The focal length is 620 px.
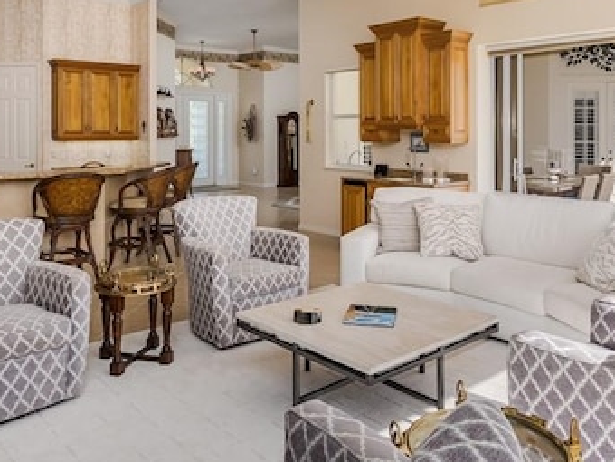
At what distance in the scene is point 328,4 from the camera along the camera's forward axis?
748 centimetres

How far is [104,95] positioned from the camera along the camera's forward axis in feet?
27.0

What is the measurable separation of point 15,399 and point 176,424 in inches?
29.5

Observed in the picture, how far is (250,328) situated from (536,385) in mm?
1424

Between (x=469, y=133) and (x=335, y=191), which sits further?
(x=335, y=191)

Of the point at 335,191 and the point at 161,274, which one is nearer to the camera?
the point at 161,274

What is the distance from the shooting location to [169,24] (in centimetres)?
1007

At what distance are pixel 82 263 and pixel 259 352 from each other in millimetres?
2781

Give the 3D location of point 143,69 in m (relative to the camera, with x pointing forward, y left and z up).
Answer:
(8.45, 2.25, 2.22)

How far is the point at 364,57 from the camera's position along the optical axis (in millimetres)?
6780

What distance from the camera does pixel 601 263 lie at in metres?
3.41

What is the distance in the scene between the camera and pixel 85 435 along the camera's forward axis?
111 inches

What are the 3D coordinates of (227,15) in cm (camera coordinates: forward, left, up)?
(988, 130, 350)

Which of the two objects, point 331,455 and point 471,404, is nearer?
point 471,404

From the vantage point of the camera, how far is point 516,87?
6.04 metres

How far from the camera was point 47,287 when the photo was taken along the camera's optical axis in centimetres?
325

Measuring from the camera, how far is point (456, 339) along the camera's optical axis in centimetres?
281

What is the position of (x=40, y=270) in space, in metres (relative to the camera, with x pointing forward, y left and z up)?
(3.33, 1.41, -0.21)

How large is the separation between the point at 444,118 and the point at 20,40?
5.50 metres

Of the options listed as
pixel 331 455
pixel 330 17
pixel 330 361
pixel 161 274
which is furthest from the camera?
pixel 330 17

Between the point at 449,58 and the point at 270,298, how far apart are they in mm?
3239

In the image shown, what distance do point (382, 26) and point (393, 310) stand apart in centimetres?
416

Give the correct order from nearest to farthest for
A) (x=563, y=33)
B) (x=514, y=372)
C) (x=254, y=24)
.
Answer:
(x=514, y=372), (x=563, y=33), (x=254, y=24)
